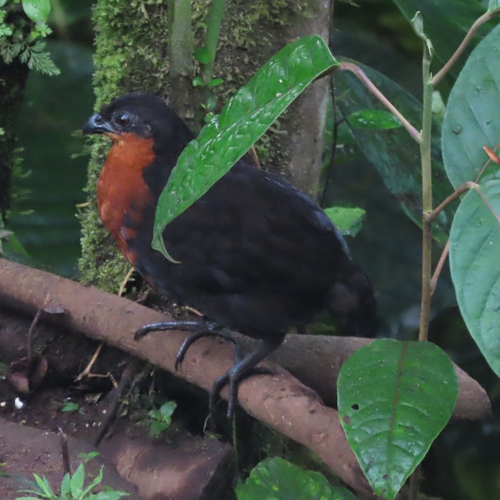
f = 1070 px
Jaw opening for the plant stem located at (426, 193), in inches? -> Roughly 0.3 inches.
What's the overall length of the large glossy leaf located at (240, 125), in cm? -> My estimate is 16.5 centimetres.
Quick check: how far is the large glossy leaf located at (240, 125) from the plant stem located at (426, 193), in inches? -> Around 5.3 inches, point to point.
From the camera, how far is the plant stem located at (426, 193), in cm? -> Depth: 70.2 centimetres.
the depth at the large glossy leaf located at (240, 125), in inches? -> That's 26.2 inches.
